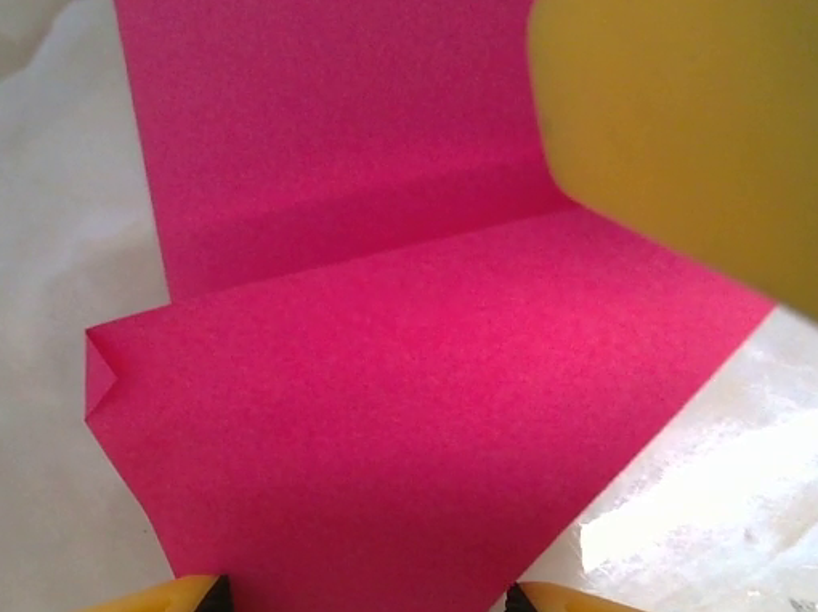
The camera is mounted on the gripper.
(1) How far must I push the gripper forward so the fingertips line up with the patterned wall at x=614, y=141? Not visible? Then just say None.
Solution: None
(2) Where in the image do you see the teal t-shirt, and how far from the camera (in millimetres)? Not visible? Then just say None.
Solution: None
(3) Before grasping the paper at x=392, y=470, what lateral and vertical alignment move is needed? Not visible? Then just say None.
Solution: right: 3 mm and up: 15 mm
